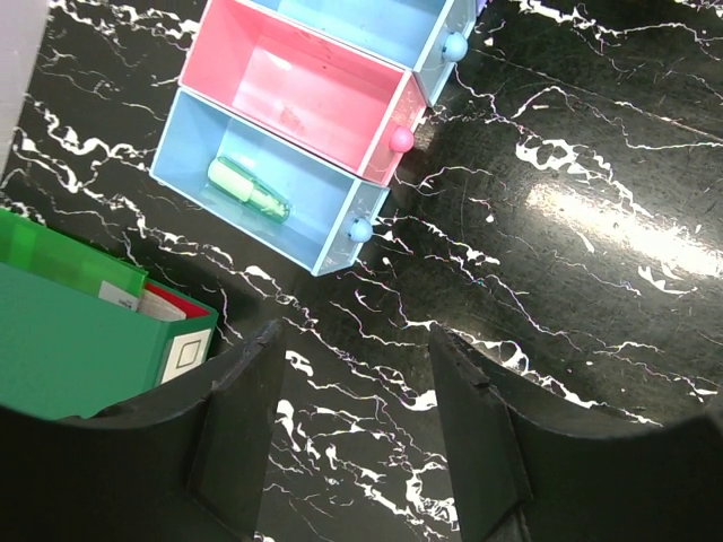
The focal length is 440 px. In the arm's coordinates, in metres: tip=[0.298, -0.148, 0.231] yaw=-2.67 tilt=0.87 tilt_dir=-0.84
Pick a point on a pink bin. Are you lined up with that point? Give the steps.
Pink bin: at (334, 101)
Where the gripper would land, going straight down: (438, 291)
Gap right in the image ≈ -0.087 m
Gap up in the image ≈ 0.159 m
Image right, in the arm's axes = (cos(yaw), sin(yaw)) = (cos(-2.67), sin(-2.67)) = (-0.891, -0.454)
Image up, in the arm's axes = (-sin(yaw), cos(yaw)) = (0.454, -0.891)
Move = gap right × image right + gap up × image up = -0.087 × (-0.891, -0.454) + 0.159 × (0.454, -0.891) = (0.150, -0.102) m
Target = tip + move = (0.298, -0.148) + (0.150, -0.102) = (0.448, -0.250) m
Length of the move = √(0.150² + (-0.102)²) = 0.181 m
Lined up (within 0.02 m)? 0.181 ≥ 0.02, so no
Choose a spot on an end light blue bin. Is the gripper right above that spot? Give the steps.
End light blue bin: at (179, 168)
Where the gripper would land, going straight down: (438, 291)
Gap right in the image ≈ -0.213 m
Gap up in the image ≈ 0.101 m
Image right, in the arm's axes = (cos(yaw), sin(yaw)) = (cos(-2.67), sin(-2.67)) = (-0.891, -0.454)
Image up, in the arm's axes = (-sin(yaw), cos(yaw)) = (0.454, -0.891)
Move = gap right × image right + gap up × image up = -0.213 × (-0.891, -0.454) + 0.101 × (0.454, -0.891) = (0.236, 0.007) m
Target = tip + move = (0.298, -0.148) + (0.236, 0.007) = (0.534, -0.141) m
Length of the move = √(0.236² + 0.007²) = 0.236 m
Lined up (within 0.02 m)? 0.236 ≥ 0.02, so no
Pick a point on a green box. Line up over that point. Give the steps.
Green box: at (79, 352)
Where the gripper would land, going straight down: (438, 291)
Gap right in the image ≈ -0.275 m
Gap up in the image ≈ -0.054 m
Image right, in the arm's axes = (cos(yaw), sin(yaw)) = (cos(-2.67), sin(-2.67)) = (-0.891, -0.454)
Image up, in the arm's axes = (-sin(yaw), cos(yaw)) = (0.454, -0.891)
Move = gap right × image right + gap up × image up = -0.275 × (-0.891, -0.454) + (-0.054) × (0.454, -0.891) = (0.221, 0.173) m
Target = tip + move = (0.298, -0.148) + (0.221, 0.173) = (0.519, 0.025) m
Length of the move = √(0.221² + 0.173²) = 0.281 m
Lined up before moving (within 0.02 m)? 0.281 ≥ 0.02, so no
